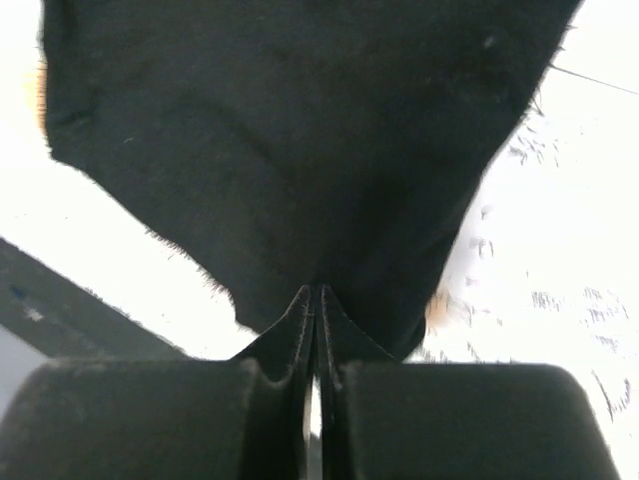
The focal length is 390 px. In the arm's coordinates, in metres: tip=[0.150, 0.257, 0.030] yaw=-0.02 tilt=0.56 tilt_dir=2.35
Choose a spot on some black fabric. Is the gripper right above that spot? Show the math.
Black fabric: at (303, 142)
Where the gripper would land: (330, 276)
Offset right in the image ≈ -0.008 m
Offset up in the image ≈ 0.055 m
Image right, in the arm's axes = (cos(yaw), sin(yaw)) = (cos(-0.02), sin(-0.02)) = (1.000, -0.020)
Image up, in the arm's axes = (-sin(yaw), cos(yaw)) = (0.020, 1.000)
Move = offset right × image right + offset up × image up = -0.008 × (1.000, -0.020) + 0.055 × (0.020, 1.000) = (-0.007, 0.055) m
Goal = tip + move = (0.150, 0.257) + (-0.007, 0.055) = (0.143, 0.312) m
Length of the move = √((-0.007)² + 0.055²) = 0.055 m
Lined up (within 0.02 m)? 0.055 ≥ 0.02, so no
